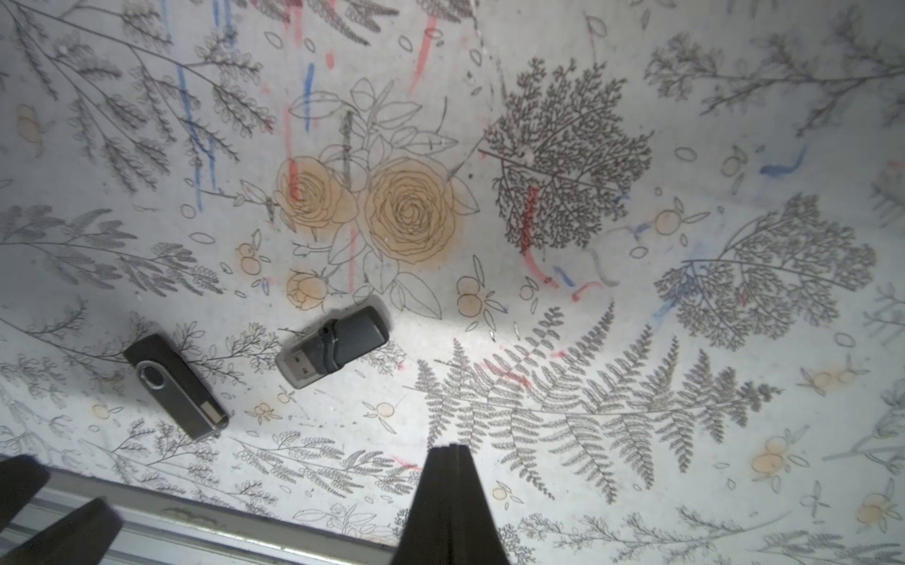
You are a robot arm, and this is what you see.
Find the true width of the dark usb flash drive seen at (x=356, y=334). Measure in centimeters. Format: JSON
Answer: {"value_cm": 1.9}
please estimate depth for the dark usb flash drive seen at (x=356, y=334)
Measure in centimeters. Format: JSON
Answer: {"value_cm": 13.7}
